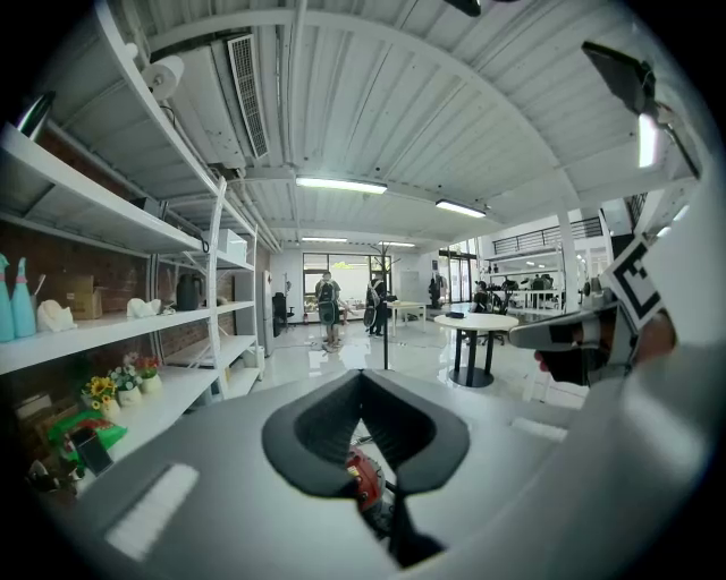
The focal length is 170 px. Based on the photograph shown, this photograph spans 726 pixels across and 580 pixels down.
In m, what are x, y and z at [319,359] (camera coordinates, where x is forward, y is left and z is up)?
(2.615, 0.673, -1.089)

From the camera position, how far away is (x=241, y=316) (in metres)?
2.45

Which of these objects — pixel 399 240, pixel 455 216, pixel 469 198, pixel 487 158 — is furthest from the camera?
pixel 399 240

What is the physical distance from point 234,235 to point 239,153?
865 mm

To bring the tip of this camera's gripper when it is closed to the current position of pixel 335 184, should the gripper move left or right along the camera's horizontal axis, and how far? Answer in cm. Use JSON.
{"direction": "left", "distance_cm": 32.4}

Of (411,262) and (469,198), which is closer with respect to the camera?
(469,198)

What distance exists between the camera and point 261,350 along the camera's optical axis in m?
1.92

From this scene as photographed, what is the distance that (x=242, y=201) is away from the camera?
2119 mm

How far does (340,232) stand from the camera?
173.08 inches

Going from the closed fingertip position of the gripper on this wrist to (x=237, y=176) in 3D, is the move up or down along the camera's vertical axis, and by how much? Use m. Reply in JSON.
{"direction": "up", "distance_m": 1.433}

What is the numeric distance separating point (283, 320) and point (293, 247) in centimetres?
222.9

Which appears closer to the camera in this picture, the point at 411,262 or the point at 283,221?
the point at 283,221

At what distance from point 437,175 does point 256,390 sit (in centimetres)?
371.6

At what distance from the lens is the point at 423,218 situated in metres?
3.72

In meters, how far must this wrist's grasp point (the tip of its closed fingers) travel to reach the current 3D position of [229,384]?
1.99

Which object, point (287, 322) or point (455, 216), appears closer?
point (455, 216)

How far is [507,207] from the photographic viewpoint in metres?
2.83

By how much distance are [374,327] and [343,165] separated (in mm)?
3335

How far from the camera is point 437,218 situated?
367.0cm

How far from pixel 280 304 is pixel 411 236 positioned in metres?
4.21

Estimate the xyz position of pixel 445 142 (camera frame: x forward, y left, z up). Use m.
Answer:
(1.536, -0.991, 1.776)

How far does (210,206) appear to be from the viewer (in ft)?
3.34

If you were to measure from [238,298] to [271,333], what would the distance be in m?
0.85

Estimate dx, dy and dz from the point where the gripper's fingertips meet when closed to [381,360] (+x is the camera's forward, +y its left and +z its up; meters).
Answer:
(2.413, -0.303, -1.005)

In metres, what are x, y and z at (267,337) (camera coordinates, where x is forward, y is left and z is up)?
(2.590, 1.551, -0.746)

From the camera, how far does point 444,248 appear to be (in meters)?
4.66

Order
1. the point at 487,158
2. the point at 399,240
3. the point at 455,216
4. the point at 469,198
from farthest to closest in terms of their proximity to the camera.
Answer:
1. the point at 399,240
2. the point at 455,216
3. the point at 469,198
4. the point at 487,158
